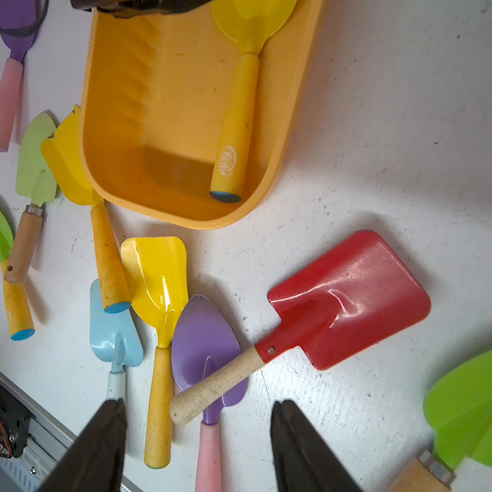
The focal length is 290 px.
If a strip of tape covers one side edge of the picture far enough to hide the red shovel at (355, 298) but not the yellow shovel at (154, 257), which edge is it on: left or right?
right

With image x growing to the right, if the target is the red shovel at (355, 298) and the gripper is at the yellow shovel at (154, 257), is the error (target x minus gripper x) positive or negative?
positive

